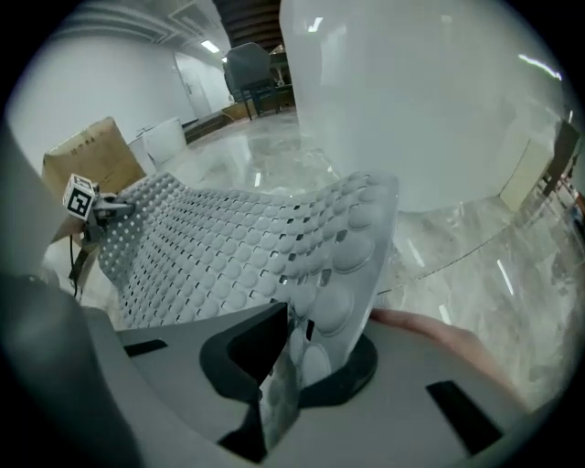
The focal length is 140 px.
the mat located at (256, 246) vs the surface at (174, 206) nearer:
mat located at (256, 246)
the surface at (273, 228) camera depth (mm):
188
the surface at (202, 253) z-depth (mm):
199
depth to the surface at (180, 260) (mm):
206
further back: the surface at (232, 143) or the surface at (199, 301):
surface at (232, 143)
